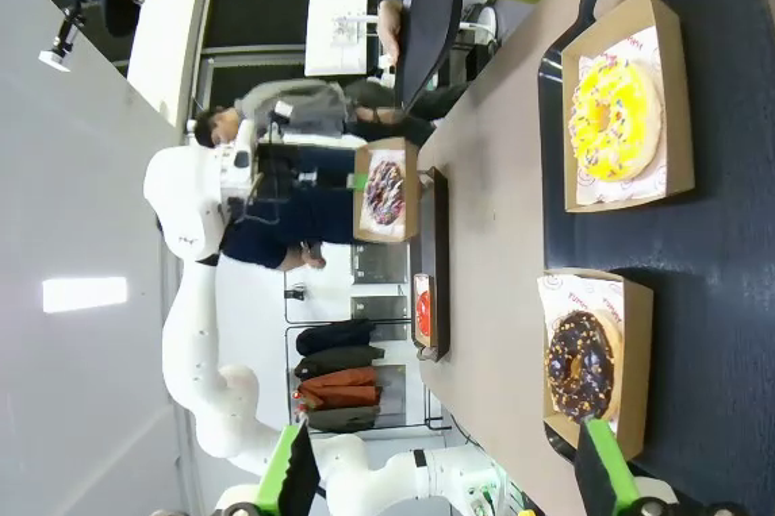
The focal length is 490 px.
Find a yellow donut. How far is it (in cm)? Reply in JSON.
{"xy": [614, 126], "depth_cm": 31.4}
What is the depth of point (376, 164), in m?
0.715
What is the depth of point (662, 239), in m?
0.321
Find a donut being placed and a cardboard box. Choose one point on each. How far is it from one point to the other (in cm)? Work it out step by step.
Donut being placed: at (383, 191), depth ~ 71.2 cm
Cardboard box: at (641, 11), depth ~ 28.1 cm
Difference across the image ~ 22.4 cm
Depth difference = 71.2 - 28.1 = 43.1 cm
Distance = sqrt(difference across the image**2 + depth difference**2) = sqrt(22.4**2 + 43.1**2) = 48.6 cm
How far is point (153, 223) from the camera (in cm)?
339.7
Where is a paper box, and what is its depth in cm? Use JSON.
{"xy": [398, 150], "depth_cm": 68.8}
